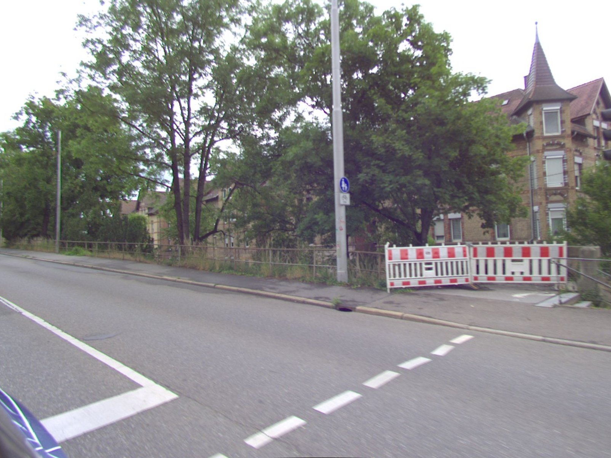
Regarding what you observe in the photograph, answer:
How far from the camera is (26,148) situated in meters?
37.4

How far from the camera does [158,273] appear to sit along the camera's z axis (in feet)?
45.9

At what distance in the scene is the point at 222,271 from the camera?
46.1 ft

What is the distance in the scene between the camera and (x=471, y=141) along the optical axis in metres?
11.2

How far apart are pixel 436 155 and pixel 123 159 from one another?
671 inches

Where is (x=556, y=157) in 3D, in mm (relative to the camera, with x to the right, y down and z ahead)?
(15704, -4352, 23074)

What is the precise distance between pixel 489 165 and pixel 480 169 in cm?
146

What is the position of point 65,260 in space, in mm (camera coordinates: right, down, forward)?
(-12965, 1680, 21275)

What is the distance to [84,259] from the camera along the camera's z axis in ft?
72.0

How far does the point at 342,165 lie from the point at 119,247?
18.1 meters

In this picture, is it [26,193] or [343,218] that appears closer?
[343,218]

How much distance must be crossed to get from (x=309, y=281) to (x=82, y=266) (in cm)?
1319

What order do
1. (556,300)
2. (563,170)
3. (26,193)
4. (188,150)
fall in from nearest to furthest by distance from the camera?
(556,300) → (188,150) → (563,170) → (26,193)

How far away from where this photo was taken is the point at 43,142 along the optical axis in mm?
34924

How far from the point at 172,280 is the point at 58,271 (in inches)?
259

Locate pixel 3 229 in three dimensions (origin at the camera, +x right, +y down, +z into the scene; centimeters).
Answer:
(-3364, 2, 4425)

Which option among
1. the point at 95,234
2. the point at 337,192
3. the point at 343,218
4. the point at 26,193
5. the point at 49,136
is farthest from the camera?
the point at 26,193

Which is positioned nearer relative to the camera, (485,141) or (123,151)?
(485,141)

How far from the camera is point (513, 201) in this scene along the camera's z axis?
1307 cm

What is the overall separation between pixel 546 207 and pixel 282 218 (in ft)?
54.8

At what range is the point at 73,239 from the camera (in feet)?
93.7

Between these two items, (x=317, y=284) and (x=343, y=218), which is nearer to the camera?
(x=317, y=284)

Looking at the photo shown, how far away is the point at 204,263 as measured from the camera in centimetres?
1522
